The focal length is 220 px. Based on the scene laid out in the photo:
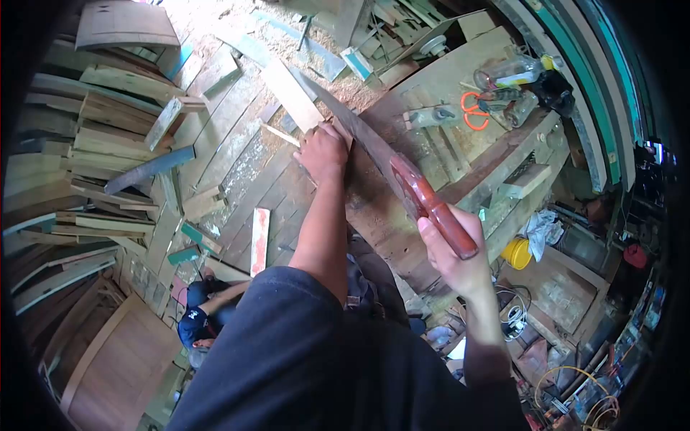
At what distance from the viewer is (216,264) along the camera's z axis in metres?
1.405

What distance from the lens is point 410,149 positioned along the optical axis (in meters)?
0.479

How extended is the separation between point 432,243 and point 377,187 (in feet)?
1.010

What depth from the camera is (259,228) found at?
134.7 cm

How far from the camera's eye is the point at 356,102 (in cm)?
111.2

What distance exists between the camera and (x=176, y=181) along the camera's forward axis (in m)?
1.198

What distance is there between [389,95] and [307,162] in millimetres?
247

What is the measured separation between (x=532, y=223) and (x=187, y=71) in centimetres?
282.6

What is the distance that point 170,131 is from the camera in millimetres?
1027

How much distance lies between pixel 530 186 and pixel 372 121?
0.471m

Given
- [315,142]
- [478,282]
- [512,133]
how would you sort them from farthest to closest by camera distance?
[512,133], [315,142], [478,282]

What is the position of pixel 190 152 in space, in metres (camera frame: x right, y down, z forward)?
(-1.003, -0.450, 1.158)

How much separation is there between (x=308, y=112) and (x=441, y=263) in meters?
1.163

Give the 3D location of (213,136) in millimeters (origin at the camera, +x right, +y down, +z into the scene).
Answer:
(-819, -530, 1158)

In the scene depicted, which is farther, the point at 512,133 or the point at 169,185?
the point at 169,185

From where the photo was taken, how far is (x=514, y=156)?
1.325ft

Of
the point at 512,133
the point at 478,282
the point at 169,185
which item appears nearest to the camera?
the point at 478,282

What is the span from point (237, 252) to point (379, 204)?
125.1 centimetres

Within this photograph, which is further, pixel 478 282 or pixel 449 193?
pixel 449 193

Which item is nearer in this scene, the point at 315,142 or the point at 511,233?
the point at 315,142

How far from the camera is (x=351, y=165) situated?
1.590 ft

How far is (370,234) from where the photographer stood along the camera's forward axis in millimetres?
534

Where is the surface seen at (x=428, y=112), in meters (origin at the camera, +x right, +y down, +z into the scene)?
(0.185, -0.232, 0.407)
